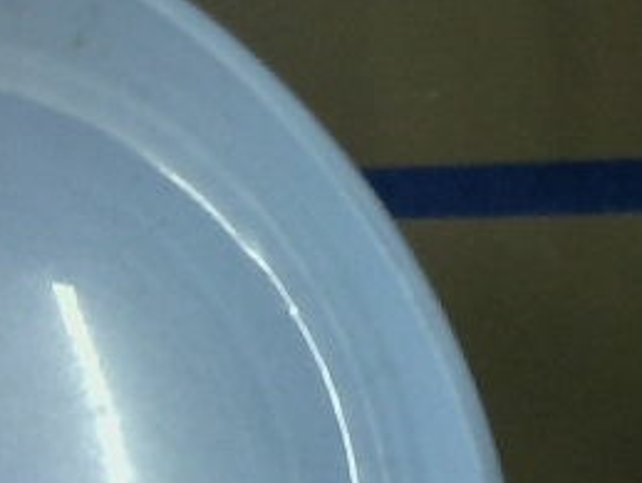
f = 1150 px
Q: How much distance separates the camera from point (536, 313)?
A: 20.8 centimetres
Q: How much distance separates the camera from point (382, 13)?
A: 20.4 centimetres
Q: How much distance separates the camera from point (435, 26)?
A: 20.1 centimetres
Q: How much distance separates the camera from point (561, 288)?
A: 20.5 centimetres
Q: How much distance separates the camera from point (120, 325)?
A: 19.8 centimetres
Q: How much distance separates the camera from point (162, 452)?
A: 20.1 centimetres
